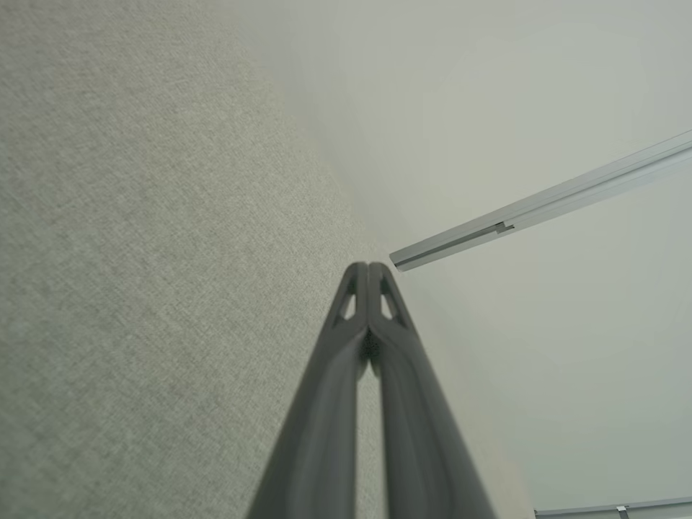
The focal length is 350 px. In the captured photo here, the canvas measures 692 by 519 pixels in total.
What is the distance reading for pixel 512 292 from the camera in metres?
0.705

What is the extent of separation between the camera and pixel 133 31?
8.86 inches

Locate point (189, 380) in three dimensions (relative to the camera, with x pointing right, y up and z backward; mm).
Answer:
(-73, -56, -171)

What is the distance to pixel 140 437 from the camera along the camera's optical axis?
14.8 cm

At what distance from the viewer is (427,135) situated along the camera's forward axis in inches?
23.96

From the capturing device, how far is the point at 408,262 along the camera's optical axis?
29.29 inches

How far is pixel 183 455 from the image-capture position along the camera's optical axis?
158 millimetres

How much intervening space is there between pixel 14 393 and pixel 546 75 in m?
0.652

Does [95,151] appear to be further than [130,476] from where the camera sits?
Yes

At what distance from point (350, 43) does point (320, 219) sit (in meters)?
0.414

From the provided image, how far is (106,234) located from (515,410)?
0.954 m

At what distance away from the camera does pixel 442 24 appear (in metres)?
0.537

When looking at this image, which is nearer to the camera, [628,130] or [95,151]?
[95,151]

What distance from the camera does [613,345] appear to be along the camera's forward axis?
685 millimetres

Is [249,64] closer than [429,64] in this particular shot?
Yes

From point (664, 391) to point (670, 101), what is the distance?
602 mm

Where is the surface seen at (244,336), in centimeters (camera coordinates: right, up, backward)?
(-5.6, -4.3, -20.3)

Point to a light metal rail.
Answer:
(600, 177)
